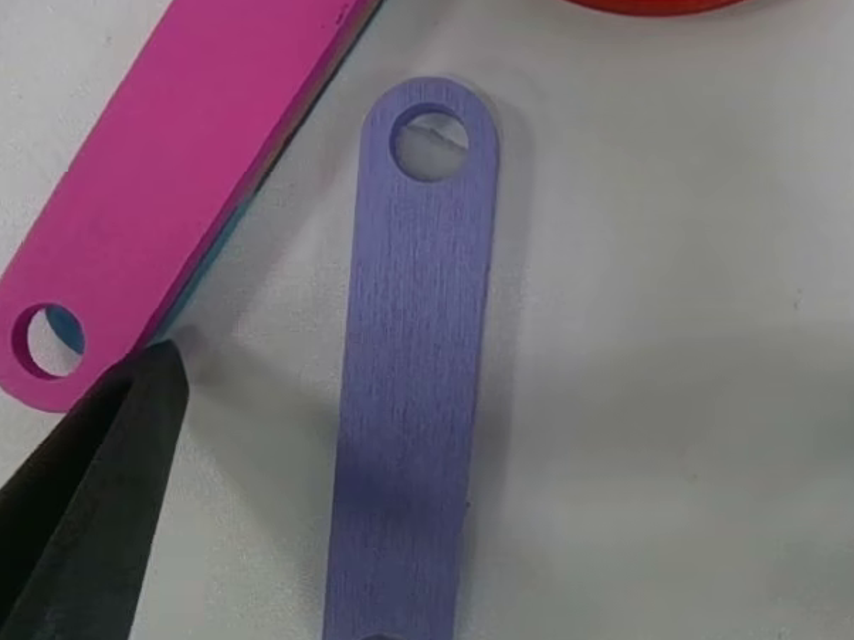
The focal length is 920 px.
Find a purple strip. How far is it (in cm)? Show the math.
Pixel: (410, 398)
Edges: (341, 396), (478, 407)
Size in the image = sqrt((478 - 341)^2 + (407 - 396)^2) = 137 px
Actual size: about 1.8 cm
Distance = focal length * actual size / size in the image = 920 * 1.8 / 137 = 12.1 cm
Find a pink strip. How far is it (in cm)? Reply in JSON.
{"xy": [192, 141], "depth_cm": 11.8}
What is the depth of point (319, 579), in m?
0.13
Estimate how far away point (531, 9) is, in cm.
12.4
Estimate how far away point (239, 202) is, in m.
0.12
